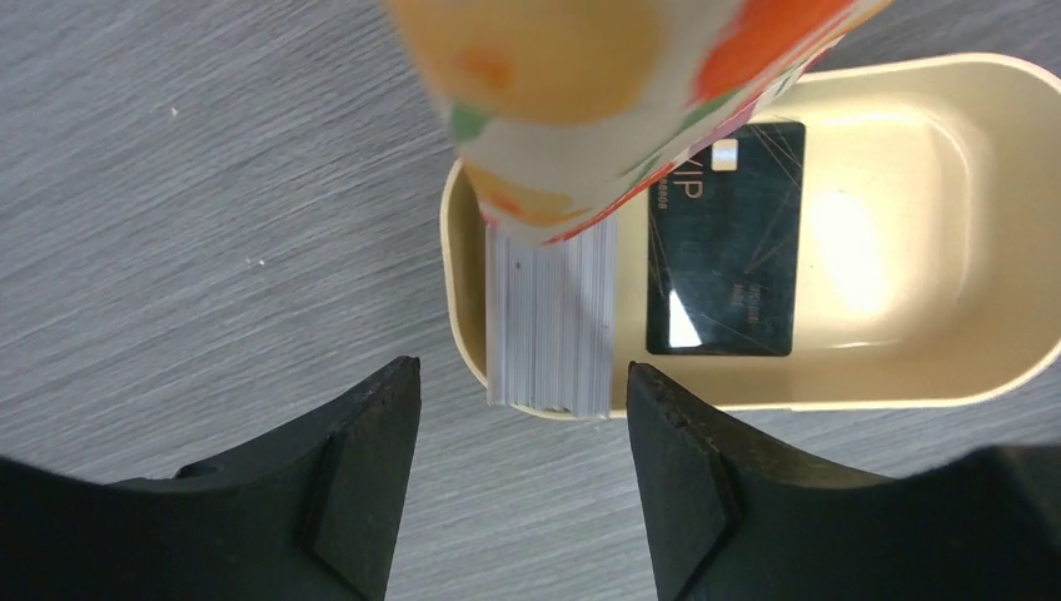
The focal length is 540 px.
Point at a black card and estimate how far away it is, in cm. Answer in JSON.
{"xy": [726, 244], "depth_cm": 19.9}
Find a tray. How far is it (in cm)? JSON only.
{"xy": [1001, 301], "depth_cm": 17.5}
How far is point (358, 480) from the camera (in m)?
0.096
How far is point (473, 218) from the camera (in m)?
0.187
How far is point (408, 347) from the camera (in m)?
0.230
